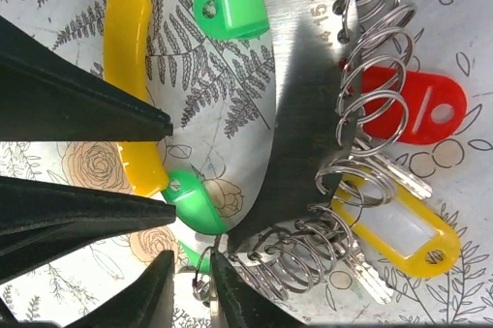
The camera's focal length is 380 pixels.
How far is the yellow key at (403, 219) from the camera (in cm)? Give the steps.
True size ≈ 2.2 cm
Endpoints: (378, 250), (419, 200)
Size in pixels = sqrt((419 - 378)^2 + (250 - 200)^2) = 65 px
Distance from the camera = focal length * true size / size in pixels = 380 * 2.2 / 65 = 12.9 cm
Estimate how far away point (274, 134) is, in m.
0.130
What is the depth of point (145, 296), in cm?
9.5
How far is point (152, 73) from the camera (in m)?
0.150
